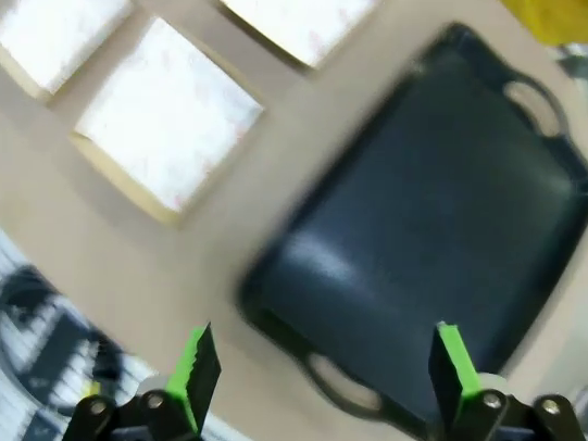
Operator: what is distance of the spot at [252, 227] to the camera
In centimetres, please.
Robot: 37.0 centimetres.
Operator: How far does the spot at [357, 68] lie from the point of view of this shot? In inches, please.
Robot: The spot at [357, 68] sits about 14.9 inches away.
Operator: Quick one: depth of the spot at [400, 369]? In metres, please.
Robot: Maybe 0.380 metres.
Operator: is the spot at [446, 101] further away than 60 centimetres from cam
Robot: no
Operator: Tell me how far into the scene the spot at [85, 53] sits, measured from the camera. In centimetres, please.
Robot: That's 34.5 centimetres.
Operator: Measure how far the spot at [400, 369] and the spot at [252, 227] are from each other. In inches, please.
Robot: It comes to 8.3 inches.
